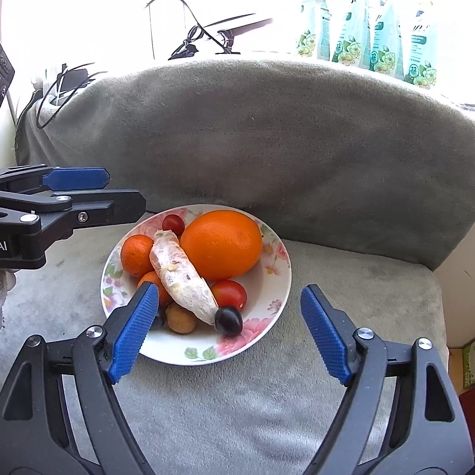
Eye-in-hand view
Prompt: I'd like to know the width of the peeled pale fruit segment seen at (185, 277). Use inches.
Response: Approx. 1.1 in

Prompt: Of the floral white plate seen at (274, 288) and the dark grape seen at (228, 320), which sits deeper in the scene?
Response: The floral white plate

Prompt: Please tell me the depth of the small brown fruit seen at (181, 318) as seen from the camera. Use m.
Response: Approx. 0.168 m

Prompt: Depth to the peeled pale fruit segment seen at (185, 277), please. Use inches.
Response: Approx. 6.6 in

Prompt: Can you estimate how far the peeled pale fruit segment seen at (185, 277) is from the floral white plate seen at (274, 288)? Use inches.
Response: Approx. 3.0 in

